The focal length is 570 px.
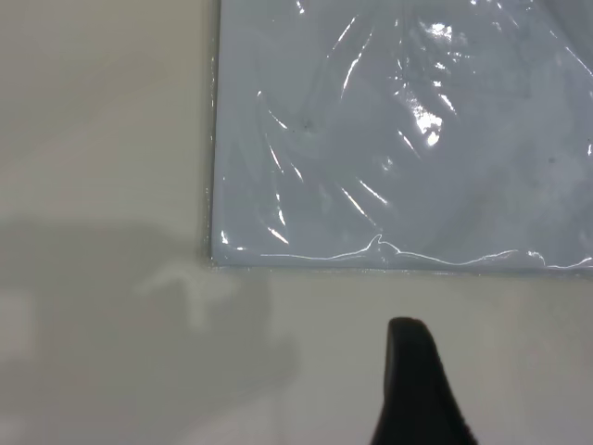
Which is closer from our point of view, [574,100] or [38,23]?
[38,23]

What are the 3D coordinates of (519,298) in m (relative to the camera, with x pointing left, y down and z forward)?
(-0.139, 0.045, 0.366)

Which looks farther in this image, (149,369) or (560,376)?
(560,376)

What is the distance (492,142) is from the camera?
1.168 feet

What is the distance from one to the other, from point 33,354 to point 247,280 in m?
0.11

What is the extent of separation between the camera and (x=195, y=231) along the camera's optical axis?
30.4 cm

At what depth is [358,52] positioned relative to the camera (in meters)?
0.34

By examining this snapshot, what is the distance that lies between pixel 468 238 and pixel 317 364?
4.77 inches

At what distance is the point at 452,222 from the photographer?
35.3 cm

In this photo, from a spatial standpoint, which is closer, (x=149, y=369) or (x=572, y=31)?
(x=149, y=369)

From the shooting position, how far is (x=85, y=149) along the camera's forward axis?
11.38 inches

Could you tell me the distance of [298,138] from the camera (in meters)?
0.33

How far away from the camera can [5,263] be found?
0.896ft

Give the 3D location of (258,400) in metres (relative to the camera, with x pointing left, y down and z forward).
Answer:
(0.024, 0.092, 0.307)

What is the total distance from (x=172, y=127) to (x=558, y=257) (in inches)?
9.84

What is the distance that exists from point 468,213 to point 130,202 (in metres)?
0.20

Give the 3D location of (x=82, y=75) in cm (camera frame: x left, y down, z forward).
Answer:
(11.2, -7.8, 29.1)

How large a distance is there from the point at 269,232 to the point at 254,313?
0.150ft

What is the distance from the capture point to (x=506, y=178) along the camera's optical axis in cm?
35.7

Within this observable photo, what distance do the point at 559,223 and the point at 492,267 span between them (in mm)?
55

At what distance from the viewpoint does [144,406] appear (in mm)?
288
